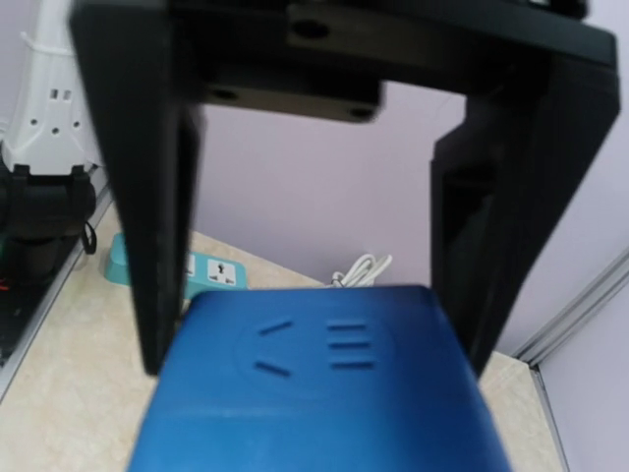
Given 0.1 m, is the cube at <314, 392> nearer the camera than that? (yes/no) yes
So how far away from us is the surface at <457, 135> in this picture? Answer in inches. 5.3 in
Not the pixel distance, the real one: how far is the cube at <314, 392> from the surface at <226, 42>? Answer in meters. 0.073 m
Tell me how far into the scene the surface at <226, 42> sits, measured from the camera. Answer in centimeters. 10.2 cm
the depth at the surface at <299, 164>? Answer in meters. 0.640 m
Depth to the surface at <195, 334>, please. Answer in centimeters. 9.5 cm
